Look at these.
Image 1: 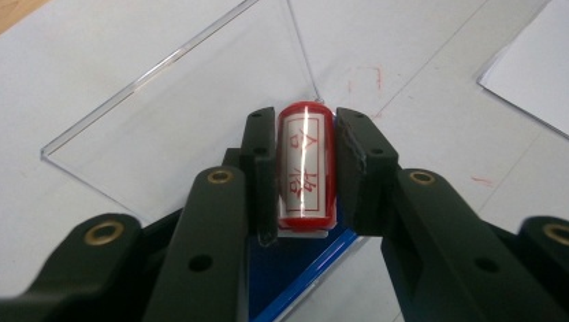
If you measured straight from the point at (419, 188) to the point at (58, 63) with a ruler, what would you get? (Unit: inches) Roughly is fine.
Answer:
12 inches
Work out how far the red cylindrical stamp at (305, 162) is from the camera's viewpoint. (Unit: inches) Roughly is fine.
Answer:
4 inches
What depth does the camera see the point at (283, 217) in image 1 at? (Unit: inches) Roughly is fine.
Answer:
4 inches
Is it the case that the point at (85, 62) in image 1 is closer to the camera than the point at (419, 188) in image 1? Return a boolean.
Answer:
false
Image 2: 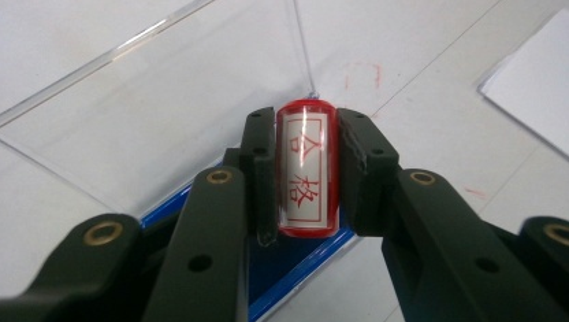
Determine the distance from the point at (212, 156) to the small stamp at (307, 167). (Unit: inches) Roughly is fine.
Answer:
4 inches
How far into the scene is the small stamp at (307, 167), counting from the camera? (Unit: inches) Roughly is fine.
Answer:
4 inches
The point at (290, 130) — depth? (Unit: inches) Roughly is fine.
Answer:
4 inches
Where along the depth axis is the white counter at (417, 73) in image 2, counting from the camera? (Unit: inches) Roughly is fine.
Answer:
8 inches
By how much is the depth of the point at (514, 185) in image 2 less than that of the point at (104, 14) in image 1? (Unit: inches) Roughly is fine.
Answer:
3 inches
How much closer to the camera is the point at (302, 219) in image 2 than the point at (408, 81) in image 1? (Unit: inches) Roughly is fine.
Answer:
5 inches
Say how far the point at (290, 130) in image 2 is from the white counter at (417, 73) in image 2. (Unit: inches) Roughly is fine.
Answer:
6 inches
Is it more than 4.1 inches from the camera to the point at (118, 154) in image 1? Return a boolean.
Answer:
true
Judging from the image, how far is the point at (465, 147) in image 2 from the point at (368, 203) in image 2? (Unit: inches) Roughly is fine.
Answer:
6 inches
